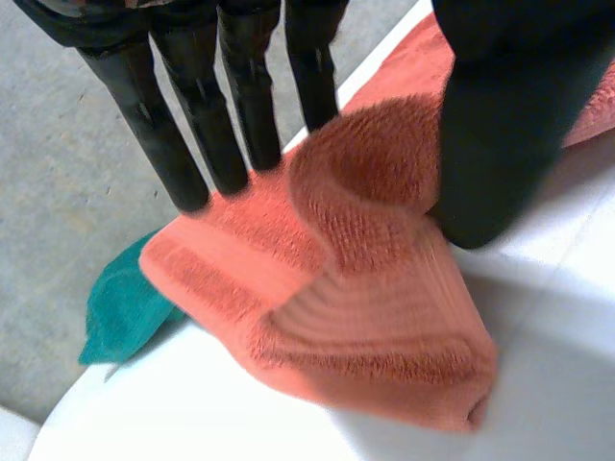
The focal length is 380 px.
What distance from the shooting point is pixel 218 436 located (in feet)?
0.652

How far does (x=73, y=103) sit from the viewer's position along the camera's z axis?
524mm

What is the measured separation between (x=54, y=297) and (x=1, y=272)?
0.072m

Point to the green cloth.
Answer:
(121,312)

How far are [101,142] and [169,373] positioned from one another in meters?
0.392

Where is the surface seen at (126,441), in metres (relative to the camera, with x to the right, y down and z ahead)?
(-0.134, 0.153, 0.275)

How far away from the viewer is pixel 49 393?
1.806 feet

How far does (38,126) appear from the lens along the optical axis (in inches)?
20.09

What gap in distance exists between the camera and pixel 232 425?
0.646 feet

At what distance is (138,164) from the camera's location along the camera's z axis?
22.29 inches

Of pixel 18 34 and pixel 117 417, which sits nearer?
pixel 117 417

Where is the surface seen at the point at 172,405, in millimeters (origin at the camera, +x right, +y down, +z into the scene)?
(-94, 120, 260)

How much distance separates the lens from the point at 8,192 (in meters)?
0.505

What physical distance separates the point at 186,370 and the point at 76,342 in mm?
380

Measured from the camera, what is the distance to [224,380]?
0.232 m

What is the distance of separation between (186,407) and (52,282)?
413mm

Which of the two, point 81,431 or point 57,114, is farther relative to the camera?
point 57,114

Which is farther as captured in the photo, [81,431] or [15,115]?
[15,115]
